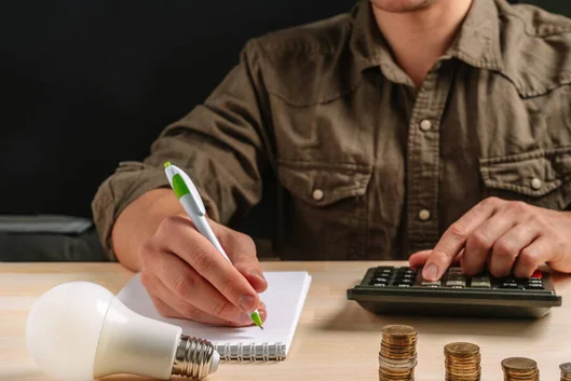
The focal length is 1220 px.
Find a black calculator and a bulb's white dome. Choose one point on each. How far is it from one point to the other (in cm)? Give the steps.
Black calculator: at (454, 293), depth ~ 84.5 cm
Bulb's white dome: at (68, 329), depth ~ 73.4 cm
Offset across the image ~ 24.5 cm
Depth offset = 84.5 - 73.4 = 11.1 cm
Straight-line distance = sqrt(offset across the image**2 + depth offset**2) = sqrt(24.5**2 + 11.1**2) = 26.9 cm
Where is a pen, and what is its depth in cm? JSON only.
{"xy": [196, 212], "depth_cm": 85.5}
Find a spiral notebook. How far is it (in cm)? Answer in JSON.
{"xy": [247, 337], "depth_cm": 82.1}
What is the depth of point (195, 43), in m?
1.344
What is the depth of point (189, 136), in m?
1.217
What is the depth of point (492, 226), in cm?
92.1
